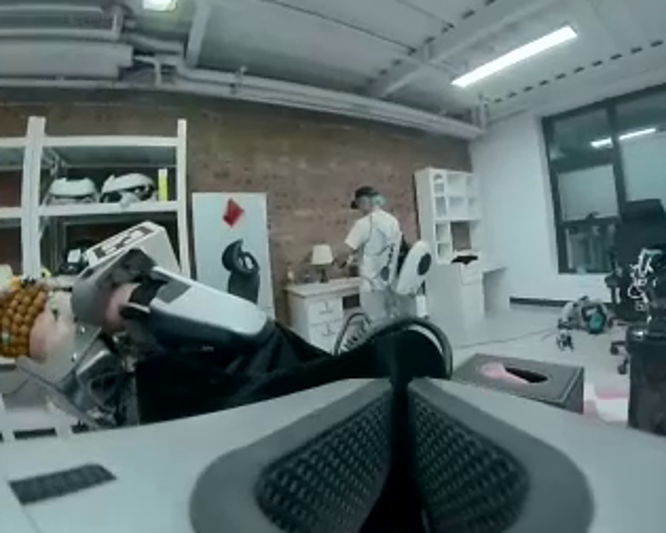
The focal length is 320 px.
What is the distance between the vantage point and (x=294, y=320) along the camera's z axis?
2945 mm

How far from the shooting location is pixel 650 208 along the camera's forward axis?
1.681 meters

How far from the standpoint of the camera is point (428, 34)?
2.369 m

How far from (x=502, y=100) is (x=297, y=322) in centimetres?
394.8

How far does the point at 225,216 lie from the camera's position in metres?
2.328

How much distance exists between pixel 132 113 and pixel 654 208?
4.466 metres

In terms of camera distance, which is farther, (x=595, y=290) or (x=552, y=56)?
(x=595, y=290)

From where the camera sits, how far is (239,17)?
212.5 centimetres

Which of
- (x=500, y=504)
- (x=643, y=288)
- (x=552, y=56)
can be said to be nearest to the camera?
(x=500, y=504)

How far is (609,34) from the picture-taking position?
185.7cm

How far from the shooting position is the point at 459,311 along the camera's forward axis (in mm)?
3405

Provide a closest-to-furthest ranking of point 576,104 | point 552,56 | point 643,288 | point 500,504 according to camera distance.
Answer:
1. point 500,504
2. point 643,288
3. point 552,56
4. point 576,104

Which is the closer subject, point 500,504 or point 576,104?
point 500,504

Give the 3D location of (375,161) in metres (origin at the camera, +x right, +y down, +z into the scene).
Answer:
(0.478, -1.244, 3.649)

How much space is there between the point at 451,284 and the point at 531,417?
11.996 feet

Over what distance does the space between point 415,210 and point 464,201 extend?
72.8cm

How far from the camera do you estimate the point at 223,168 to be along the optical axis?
2.920 m

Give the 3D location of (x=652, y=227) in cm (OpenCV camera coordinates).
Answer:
(238.4, -22.5, 166.4)

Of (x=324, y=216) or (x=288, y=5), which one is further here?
(x=324, y=216)

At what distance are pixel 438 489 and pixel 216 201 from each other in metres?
2.439

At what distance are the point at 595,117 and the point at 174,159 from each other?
4.670 metres

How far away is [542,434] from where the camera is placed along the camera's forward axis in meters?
0.062

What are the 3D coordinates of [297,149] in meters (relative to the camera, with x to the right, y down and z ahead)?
(-0.403, -1.208, 3.229)
